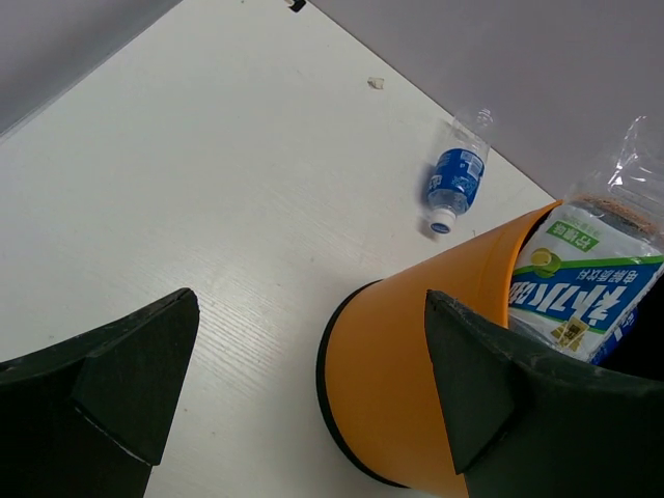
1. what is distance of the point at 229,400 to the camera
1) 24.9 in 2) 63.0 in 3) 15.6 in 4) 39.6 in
3) 15.6 in
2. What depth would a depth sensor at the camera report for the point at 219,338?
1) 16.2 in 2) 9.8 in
1) 16.2 in
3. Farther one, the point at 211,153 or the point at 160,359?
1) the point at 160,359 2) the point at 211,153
2) the point at 211,153
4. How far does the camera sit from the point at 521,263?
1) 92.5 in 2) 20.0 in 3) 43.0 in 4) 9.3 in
4) 9.3 in
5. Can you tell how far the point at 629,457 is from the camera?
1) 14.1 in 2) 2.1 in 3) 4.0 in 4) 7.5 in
2) 2.1 in
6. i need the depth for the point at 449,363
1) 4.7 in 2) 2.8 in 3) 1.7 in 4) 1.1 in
1) 4.7 in
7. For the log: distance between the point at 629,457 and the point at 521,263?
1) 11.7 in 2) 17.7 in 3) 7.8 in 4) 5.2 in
3) 7.8 in
